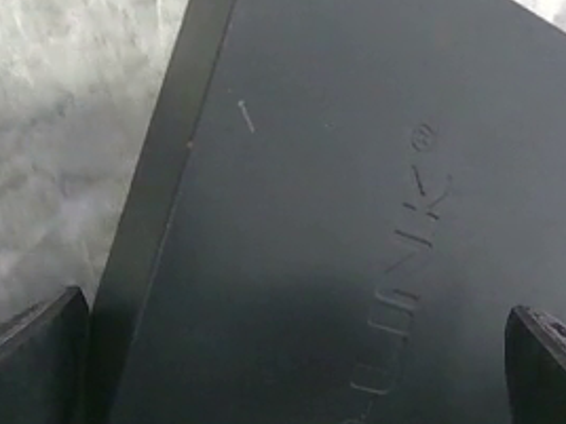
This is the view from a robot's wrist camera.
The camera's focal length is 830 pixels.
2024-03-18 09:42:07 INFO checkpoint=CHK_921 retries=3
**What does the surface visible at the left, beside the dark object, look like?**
The surface has a mottled, light grey appearance with uneven patches.

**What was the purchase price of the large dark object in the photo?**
The photo does not show what the object cost, so its price cannot be determined.

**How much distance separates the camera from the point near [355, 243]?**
15.1 centimeters

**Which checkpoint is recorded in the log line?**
CHK_921

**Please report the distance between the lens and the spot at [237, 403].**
14.2 centimeters

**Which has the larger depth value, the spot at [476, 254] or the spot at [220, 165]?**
the spot at [476, 254]

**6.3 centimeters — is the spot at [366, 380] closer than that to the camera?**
no

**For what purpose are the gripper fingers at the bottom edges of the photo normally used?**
Grasping and holding objects.

